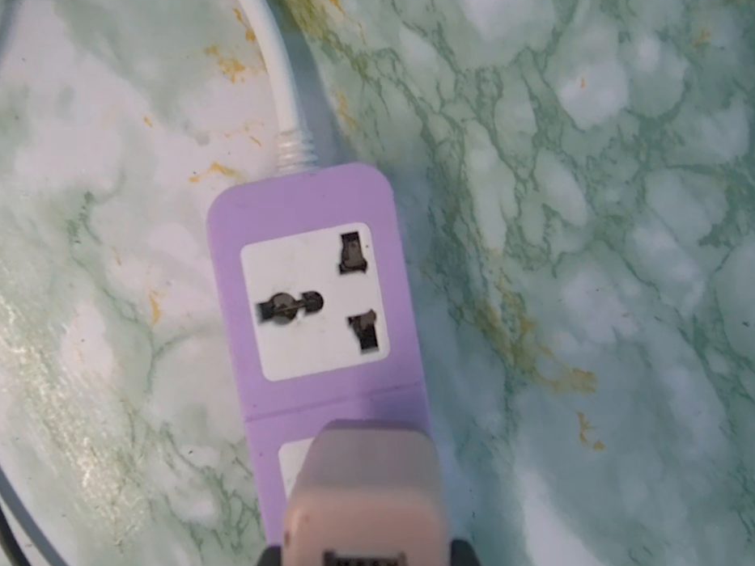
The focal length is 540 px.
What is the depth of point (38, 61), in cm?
15.8
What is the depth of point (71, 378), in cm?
16.6
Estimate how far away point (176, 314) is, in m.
0.165
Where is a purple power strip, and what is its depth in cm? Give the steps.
Pixel: (269, 209)
Endpoints: (233, 369), (416, 334)
Size in the image = sqrt((416 - 233)**2 + (369 - 334)**2) = 186 px
Real size ~ 4.7 cm
Depth = focal length * real size / size in the image = 540 * 4.7 / 186 = 13.6 cm
